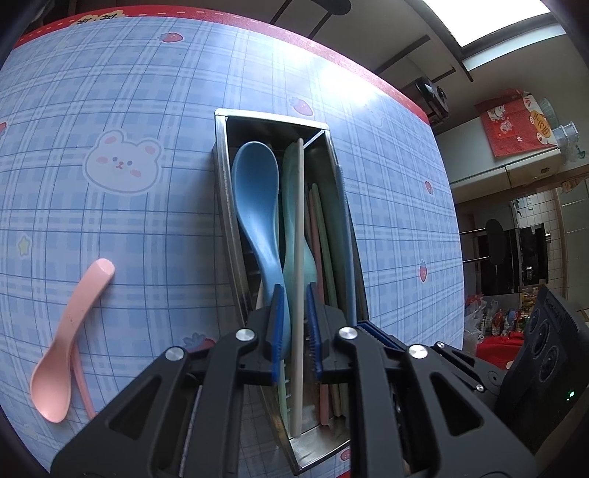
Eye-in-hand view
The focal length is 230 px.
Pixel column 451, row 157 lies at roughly 136 centimeters from the camera.
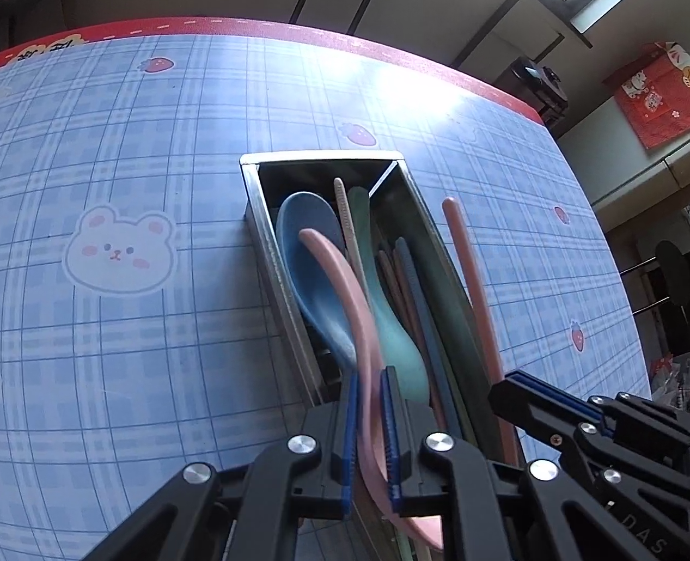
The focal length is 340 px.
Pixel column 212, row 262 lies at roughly 17 centimeters from the camera.
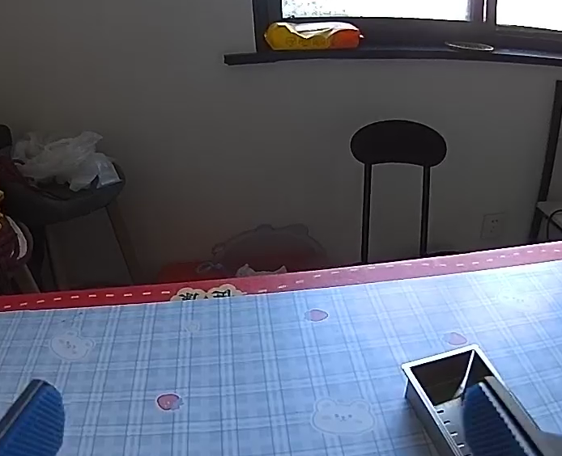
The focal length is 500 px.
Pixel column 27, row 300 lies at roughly 69 centimeters from the camera.
